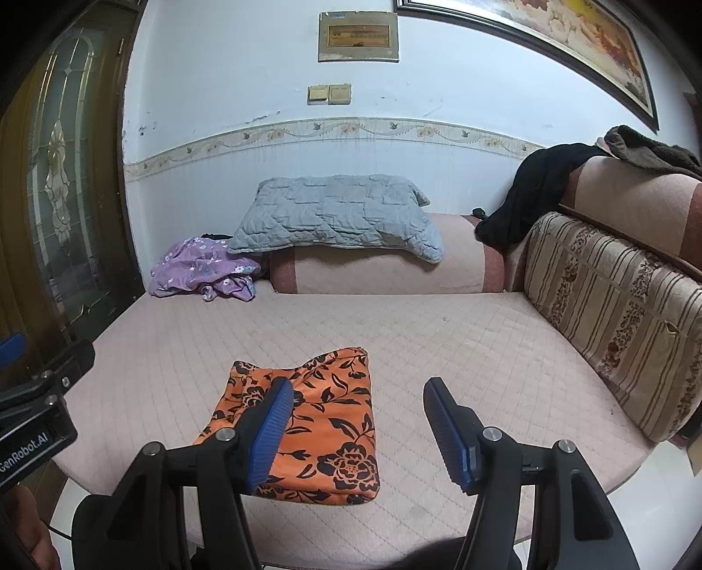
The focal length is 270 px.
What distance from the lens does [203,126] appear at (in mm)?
854

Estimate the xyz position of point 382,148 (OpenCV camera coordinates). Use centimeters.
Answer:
(10.9, -63.9, 93.5)

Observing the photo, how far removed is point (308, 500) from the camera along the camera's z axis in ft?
0.894

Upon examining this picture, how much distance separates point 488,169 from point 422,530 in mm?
1228

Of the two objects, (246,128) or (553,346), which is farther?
(246,128)

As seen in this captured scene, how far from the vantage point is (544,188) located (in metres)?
0.679

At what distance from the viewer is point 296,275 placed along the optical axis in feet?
2.803

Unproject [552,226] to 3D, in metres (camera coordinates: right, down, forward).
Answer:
(0.624, -0.262, 0.656)

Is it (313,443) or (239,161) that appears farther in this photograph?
(239,161)

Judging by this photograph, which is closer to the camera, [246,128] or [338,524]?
[338,524]

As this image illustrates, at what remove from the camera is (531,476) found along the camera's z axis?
2.37 inches

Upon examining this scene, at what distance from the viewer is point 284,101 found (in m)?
0.831

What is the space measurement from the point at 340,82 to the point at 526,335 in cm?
112.8

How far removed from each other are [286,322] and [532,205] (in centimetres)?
87.8

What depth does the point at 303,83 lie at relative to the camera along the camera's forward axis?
79.6 cm

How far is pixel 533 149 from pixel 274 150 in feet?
3.802

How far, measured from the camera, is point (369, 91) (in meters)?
0.818
